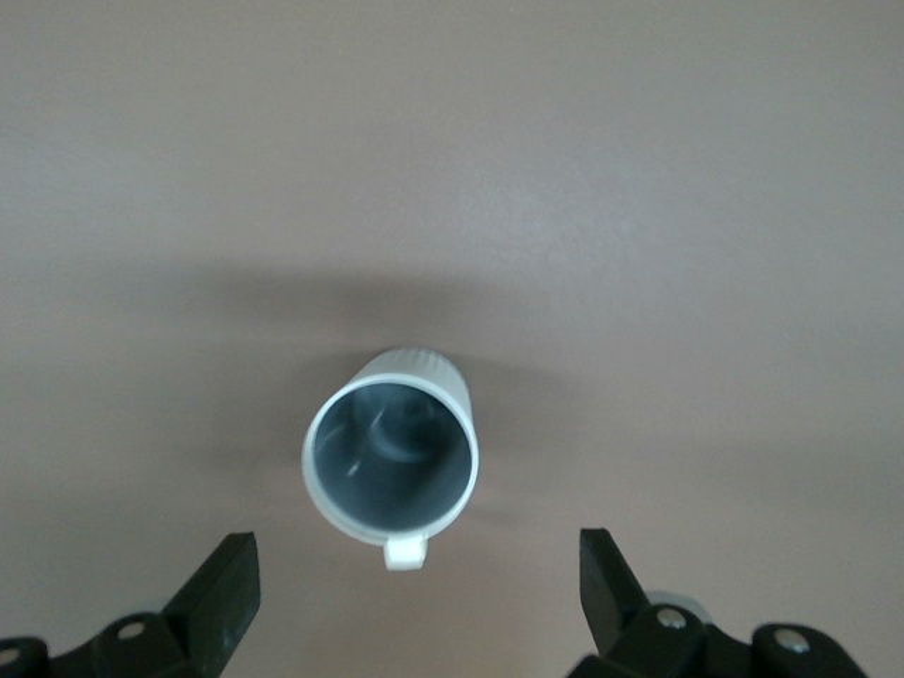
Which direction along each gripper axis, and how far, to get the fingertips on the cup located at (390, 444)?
1.1 inches left / 1.0 inches down / 6.9 inches forward
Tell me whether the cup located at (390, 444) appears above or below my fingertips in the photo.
above
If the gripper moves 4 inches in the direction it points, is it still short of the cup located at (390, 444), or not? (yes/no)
yes
